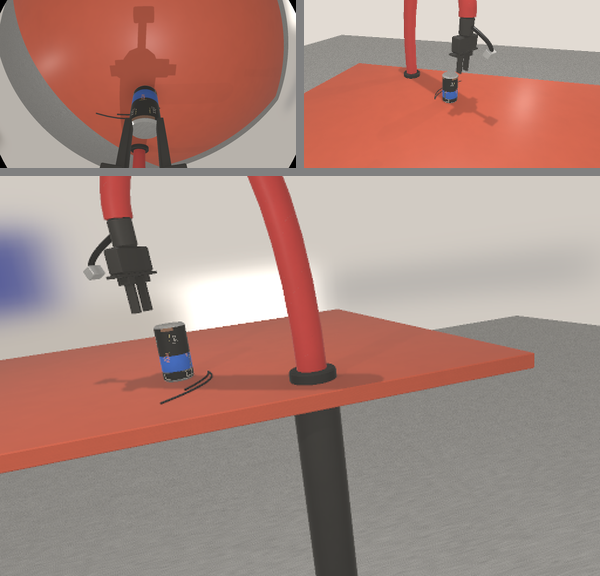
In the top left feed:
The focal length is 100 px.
pixel column 160, row 19-to-pixel column 144, row 144 depth gap (inches): 9.0
the can near column 145, row 112 ↔ pixel column 144, row 144 distance (inches): 13.2
Euclidean distance pixel column 74, row 49 to pixel column 229, row 126 (inches): 29.6
